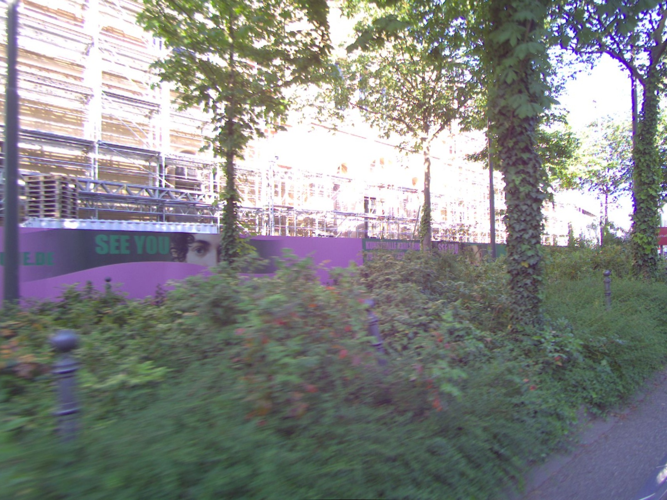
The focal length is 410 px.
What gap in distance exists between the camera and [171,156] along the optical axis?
62.9 ft

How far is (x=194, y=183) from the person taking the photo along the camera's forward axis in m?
22.2

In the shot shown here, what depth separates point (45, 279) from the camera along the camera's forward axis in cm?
755

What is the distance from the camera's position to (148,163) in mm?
19353

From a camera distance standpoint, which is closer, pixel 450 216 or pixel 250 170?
pixel 250 170

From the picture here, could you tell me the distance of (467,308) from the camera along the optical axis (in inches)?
248

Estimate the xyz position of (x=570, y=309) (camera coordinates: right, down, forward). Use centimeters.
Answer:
(320, 78, 546)

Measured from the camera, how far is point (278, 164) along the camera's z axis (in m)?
21.1

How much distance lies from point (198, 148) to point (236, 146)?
3.74 ft

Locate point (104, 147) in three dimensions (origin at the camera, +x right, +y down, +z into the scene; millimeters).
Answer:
(-9486, -4098, 17575)

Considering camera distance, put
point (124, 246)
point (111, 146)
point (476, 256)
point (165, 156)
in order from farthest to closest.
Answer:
point (165, 156), point (111, 146), point (476, 256), point (124, 246)

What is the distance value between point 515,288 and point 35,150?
768 inches

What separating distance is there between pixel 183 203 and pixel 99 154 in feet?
14.2

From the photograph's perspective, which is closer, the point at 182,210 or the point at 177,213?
the point at 177,213

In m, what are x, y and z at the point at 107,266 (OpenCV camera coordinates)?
(-4.29, 0.30, 8.08)

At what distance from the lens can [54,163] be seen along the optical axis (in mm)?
16140

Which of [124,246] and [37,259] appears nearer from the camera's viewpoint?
[37,259]

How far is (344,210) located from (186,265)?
49.6 feet

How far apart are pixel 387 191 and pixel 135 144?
1514 centimetres

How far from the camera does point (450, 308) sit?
6.70 metres

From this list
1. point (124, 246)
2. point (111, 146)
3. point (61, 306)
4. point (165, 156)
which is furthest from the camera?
point (165, 156)

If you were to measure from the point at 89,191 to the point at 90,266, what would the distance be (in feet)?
30.9

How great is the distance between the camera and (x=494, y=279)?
21.0 feet
